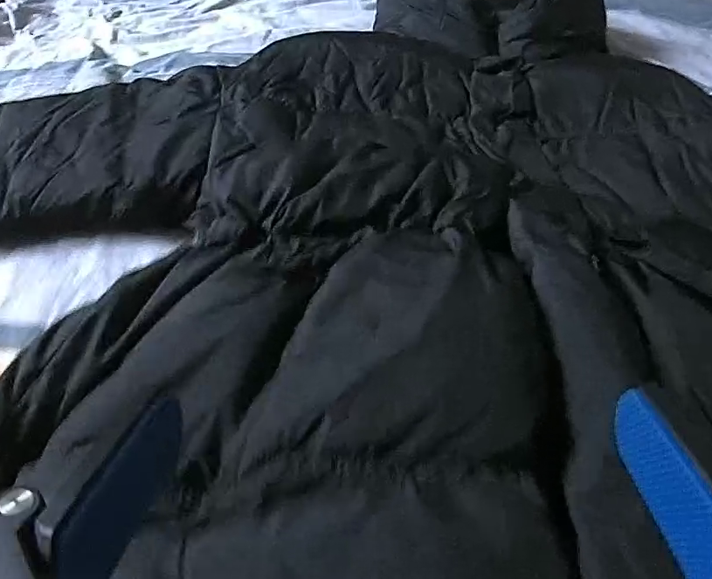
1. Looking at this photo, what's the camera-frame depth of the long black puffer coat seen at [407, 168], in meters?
0.317 metres
